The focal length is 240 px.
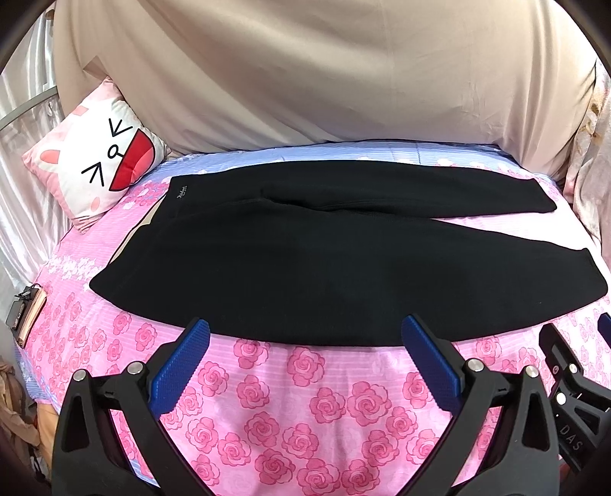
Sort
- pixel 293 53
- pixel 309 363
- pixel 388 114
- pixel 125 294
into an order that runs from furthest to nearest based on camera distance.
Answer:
pixel 388 114, pixel 293 53, pixel 125 294, pixel 309 363

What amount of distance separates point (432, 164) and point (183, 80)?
58.3 cm

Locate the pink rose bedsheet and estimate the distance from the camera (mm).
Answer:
[313,411], 159 mm

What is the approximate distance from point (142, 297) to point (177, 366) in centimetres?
23.1

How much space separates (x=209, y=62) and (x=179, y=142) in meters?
0.271

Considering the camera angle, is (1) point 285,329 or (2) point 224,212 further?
(2) point 224,212

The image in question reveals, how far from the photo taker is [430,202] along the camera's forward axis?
316 millimetres

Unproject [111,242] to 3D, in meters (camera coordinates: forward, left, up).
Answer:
(0.354, 0.387, 0.013)

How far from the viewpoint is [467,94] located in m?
0.308

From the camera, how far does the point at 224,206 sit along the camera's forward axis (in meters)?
0.322

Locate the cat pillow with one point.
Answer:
[99, 163]

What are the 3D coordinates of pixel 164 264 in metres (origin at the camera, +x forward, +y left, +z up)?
(0.274, 0.187, -0.021)

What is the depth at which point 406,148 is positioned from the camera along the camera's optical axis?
1.556ft

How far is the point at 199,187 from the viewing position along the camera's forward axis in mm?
419

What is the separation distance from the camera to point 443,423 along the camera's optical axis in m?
0.130

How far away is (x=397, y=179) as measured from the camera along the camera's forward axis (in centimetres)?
34.9

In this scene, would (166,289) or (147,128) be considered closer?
(166,289)

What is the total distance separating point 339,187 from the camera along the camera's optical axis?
0.327 m

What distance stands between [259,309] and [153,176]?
576 millimetres

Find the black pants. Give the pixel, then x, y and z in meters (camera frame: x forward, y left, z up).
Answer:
(244, 263), at (0.265, 0.069, -0.016)
